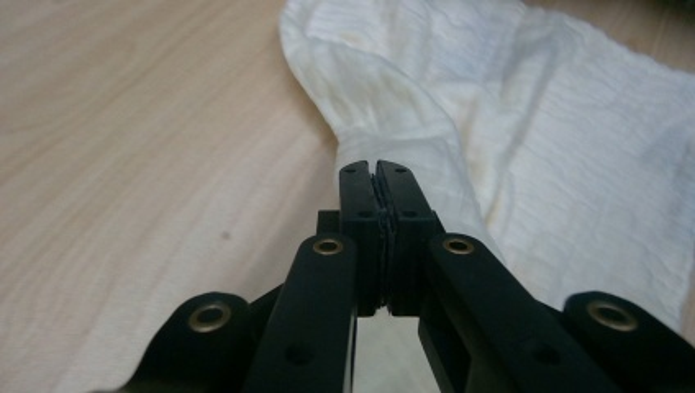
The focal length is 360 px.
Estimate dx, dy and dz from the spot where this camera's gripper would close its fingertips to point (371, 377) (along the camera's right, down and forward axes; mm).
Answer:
(-1, 68, 25)

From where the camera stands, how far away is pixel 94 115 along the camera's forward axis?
0.179m

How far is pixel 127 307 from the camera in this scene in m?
0.142

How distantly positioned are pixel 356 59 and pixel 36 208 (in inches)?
6.54

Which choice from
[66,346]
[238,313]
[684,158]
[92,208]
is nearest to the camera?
[238,313]

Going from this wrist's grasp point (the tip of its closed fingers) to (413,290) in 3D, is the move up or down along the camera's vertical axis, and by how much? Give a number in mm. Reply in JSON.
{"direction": "down", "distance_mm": 20}

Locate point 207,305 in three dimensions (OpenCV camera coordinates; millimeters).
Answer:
(-25, 19, 63)

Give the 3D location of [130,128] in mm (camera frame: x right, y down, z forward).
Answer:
(-109, -34, 178)

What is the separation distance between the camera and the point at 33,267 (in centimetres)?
14.6

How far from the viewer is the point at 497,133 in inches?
7.48

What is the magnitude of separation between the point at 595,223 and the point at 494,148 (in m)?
0.060

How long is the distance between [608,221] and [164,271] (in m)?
0.206

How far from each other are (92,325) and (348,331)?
5.31 inches

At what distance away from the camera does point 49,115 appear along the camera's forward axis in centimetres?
17.8

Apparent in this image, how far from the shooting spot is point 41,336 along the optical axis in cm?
13.6

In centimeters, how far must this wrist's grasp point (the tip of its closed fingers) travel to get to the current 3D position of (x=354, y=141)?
6.9

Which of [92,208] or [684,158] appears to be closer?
[92,208]

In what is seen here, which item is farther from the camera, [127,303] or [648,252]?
[648,252]

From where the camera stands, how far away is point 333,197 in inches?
6.62

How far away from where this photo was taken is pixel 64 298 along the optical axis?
14.2 cm

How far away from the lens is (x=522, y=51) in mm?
218

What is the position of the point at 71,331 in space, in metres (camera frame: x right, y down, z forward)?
(-0.108, 0.052, 0.137)

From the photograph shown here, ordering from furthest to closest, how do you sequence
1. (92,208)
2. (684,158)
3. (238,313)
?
(684,158) > (92,208) > (238,313)

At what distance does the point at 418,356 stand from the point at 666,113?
20.0 centimetres

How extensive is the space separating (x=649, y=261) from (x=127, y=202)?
24.2cm

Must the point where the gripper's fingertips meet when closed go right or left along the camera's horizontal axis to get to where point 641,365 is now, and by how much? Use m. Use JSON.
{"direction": "right", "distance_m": 0.032}

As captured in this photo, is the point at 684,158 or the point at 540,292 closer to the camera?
the point at 540,292
